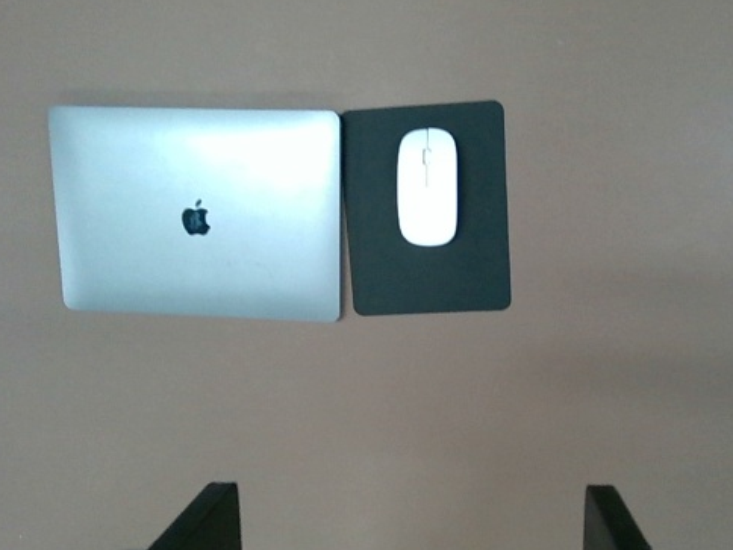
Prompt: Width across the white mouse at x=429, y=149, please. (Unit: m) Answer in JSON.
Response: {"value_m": 0.059}

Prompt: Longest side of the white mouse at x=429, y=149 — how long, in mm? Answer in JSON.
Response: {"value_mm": 114}

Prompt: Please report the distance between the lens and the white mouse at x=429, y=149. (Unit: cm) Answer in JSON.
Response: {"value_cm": 57.5}

